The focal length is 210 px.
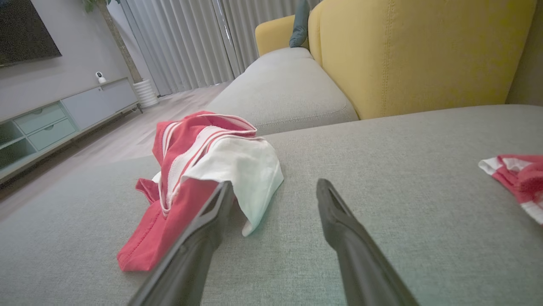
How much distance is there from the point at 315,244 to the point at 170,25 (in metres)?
4.133

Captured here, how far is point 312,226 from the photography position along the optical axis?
0.195 m

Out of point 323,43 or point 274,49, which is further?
point 274,49

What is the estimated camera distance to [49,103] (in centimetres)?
176.0

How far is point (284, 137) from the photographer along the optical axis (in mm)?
385

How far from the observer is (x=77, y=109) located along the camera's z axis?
2023 mm

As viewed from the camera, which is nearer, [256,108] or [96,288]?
[96,288]

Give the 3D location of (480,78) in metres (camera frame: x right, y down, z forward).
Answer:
(0.445, -0.194, 0.423)

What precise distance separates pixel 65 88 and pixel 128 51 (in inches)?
47.18

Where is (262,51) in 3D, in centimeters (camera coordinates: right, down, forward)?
(-11.3, -146.7, 257.8)

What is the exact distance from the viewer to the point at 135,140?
6.202ft

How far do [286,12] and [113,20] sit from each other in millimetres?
2474

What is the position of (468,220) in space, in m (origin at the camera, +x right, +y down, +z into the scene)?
(0.164, 0.042, 0.169)

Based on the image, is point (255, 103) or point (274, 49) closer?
point (255, 103)

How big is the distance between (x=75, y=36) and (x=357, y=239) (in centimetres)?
360.9

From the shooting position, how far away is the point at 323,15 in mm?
1095

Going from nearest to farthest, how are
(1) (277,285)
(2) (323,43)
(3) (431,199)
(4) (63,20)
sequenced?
(1) (277,285)
(3) (431,199)
(2) (323,43)
(4) (63,20)

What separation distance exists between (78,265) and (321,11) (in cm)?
156.2

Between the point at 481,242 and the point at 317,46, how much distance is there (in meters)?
1.617

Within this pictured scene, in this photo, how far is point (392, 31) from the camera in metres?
0.411

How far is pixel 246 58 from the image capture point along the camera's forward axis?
11.312 ft

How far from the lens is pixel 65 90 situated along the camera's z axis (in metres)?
2.191

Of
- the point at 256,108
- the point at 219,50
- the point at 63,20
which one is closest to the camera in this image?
the point at 256,108
